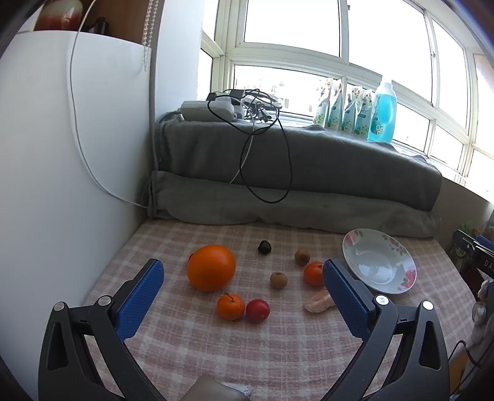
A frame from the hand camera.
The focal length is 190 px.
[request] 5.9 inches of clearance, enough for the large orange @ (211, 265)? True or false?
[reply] True
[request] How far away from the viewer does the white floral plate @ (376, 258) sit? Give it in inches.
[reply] It's about 12.3 inches away.
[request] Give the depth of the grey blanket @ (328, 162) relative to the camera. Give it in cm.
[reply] It's roughly 37.6 centimetres from the lens.
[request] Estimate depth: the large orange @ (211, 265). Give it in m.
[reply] The large orange @ (211, 265) sits about 0.237 metres away.
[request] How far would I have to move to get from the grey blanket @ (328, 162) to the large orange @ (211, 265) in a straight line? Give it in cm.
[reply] ~31.5 centimetres
